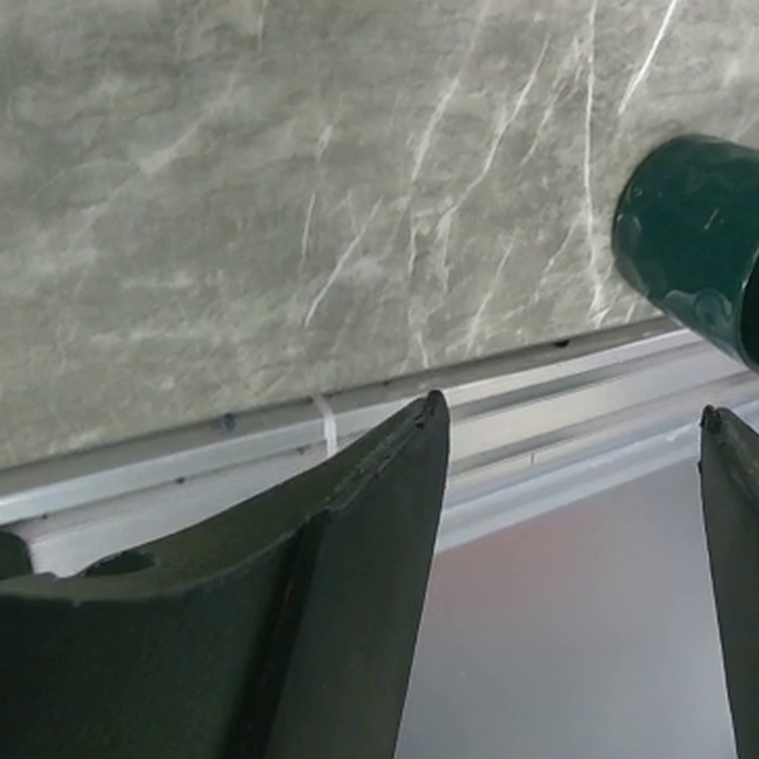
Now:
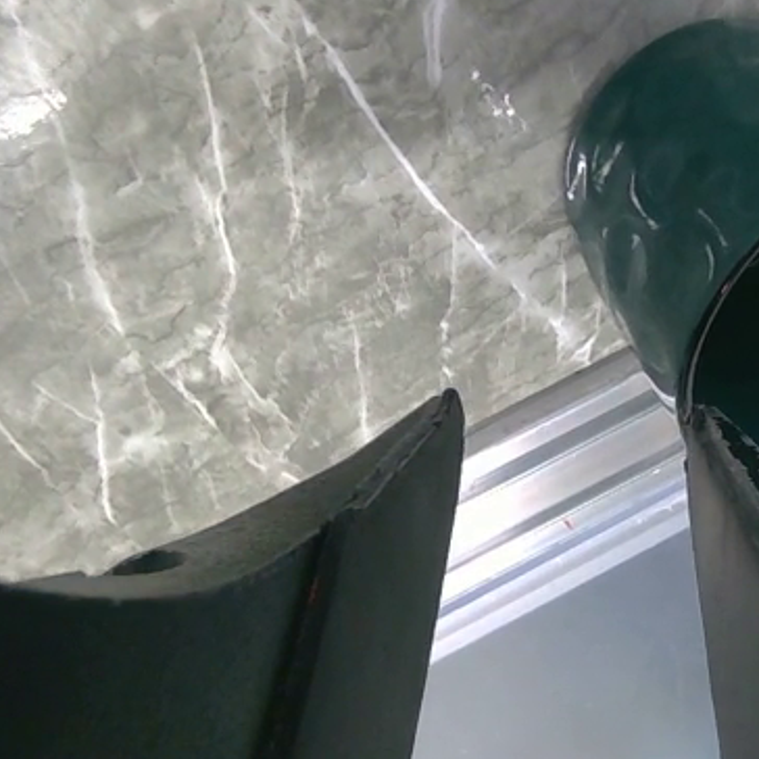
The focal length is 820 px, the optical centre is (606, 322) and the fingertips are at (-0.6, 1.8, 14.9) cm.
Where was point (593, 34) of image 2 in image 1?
[683, 125]
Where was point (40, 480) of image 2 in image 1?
[296, 265]
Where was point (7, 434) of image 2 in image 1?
[308, 219]
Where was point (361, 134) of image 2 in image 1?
[579, 123]
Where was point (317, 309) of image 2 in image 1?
[505, 217]
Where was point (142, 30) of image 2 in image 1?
[533, 21]
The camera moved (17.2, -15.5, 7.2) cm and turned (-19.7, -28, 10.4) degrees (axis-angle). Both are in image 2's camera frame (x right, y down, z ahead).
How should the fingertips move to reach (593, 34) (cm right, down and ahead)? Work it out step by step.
Same point in image 1: (683, 125)
Lens distortion: small
With the camera's turn undone = (683, 125) rotated by (19.7, 28, -10.4) degrees = (1121, -362)
Shift in x = 1121 - 593 = 528 px
Pixels from centre = 1121 - 606 = 515 px
Depth = (focal length * move right - pixels from centre * move ahead) / shift = (820 * 17.2 - 515 * 7.2) / 528 = (14104 - 3708) / 528 = 10396 / 528 = 19.7 cm
Right of the camera = (x - centre x) * depth / focal length = (593 - 606) * 19.7 / 820 = -0.3 cm
Down from the camera = (y - centre y) * depth / focal length = (34 - 322) * 19.7 / 820 = -6.9 cm
Offset = (right, down, depth) - fingertips = (-0.3, -6.9, 19.7) - (-0.6, 1.8, 14.9) = (0.3, -8.7, 4.8) cm
Between the fingers? no
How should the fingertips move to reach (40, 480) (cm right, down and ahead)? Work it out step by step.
Same point in image 1: (296, 265)
Lens distortion: small
With the camera's turn undone = (296, 265) rotated by (19.7, 28, -10.4) degrees = (673, -5)
Shift in x = 673 - 40 = 633 px
Pixels from centre = 673 - 606 = 67 px
Depth = (focal length * move right - pixels from centre * move ahead) / shift = (820 * 17.2 - 67 * 7.2) / 633 = (14104 - 482.4) / 633 = 13621.6 / 633 = 21.5 cm
Right of the camera: about -15.1 cm
Down from the camera: about 4.2 cm
Offset = (right, down, depth) - fingertips = (-15.1, 4.2, 21.5) - (-0.6, 1.8, 14.9) = (-14.5, 2.4, 6.6) cm
Between the fingers? no
